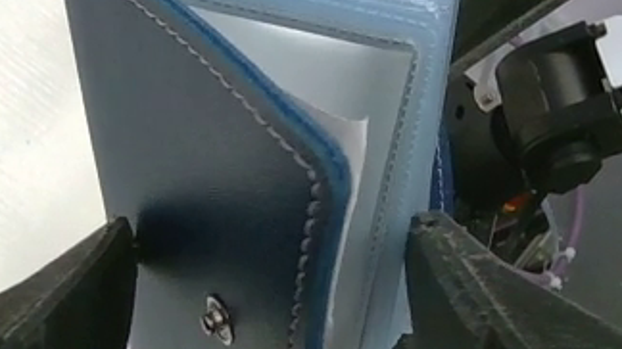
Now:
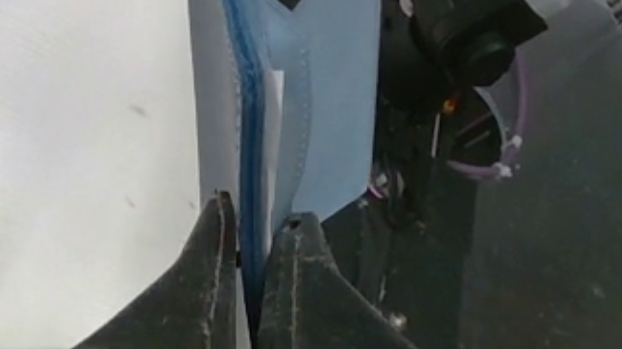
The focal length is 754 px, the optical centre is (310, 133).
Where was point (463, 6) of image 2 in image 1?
[559, 111]
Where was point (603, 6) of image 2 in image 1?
out of view
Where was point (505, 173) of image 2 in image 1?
[556, 284]
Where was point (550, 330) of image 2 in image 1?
out of view
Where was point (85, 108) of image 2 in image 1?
hidden
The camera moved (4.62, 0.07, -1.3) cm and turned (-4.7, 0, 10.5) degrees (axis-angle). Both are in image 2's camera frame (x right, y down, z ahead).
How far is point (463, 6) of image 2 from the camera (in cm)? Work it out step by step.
Match in image 1: (559, 111)
Lens distortion: small
With the camera's turn undone = (559, 111) rotated by (4.7, 0, -10.5) degrees = (547, 4)
Parallax in x = 547 - 463 = 84 px
Pixels from centre = 547 - 310 = 237 px
Depth = (focal length · move right - pixels from centre · move ahead) / parallax = (754 · 4.62 - 237 · (-1.3)) / 84 = (3483.48 - (-308.1)) / 84 = 3791.58 / 84 = 45.1 cm
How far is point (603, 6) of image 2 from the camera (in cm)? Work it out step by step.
Match in image 1: out of view, so can't triangulate
Depth by eye ≈ 79.6 cm
